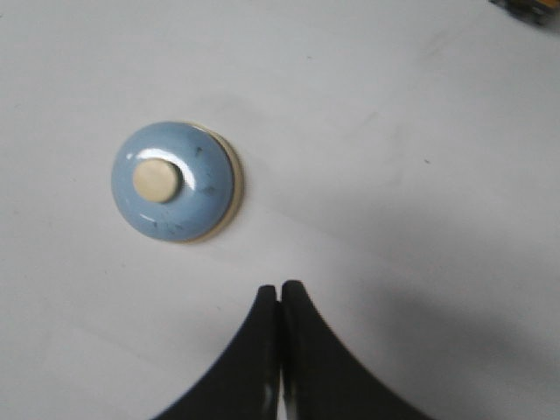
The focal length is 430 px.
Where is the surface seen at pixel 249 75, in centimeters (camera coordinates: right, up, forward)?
(-1.5, 6.7, 23.1)

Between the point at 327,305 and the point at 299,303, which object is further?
the point at 327,305

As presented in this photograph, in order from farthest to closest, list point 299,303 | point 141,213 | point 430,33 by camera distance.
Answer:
point 430,33 → point 141,213 → point 299,303

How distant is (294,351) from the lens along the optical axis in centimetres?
8.1

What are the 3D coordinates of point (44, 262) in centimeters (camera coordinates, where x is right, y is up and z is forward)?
(-12.8, -3.5, 23.9)

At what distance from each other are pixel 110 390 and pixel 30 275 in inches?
3.03

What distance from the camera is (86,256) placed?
237 millimetres

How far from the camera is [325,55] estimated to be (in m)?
0.228

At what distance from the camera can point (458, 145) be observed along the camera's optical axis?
222mm

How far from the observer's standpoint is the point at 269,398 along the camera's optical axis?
0.217 feet

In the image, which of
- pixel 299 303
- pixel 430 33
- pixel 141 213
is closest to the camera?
pixel 299 303

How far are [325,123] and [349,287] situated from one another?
8.7 centimetres

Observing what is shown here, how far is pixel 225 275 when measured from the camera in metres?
0.231

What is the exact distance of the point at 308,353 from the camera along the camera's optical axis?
79 mm

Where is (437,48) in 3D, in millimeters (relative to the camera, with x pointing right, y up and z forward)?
(83, 78, 224)

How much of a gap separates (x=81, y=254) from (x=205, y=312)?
7.5 cm

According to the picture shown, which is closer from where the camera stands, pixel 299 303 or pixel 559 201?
pixel 299 303

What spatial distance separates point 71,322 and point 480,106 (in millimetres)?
245

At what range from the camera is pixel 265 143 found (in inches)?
9.05

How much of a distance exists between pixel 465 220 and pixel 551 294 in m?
0.055

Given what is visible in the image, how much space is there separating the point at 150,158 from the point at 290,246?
8.4 cm

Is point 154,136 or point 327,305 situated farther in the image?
point 327,305

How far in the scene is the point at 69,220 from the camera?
9.37 inches
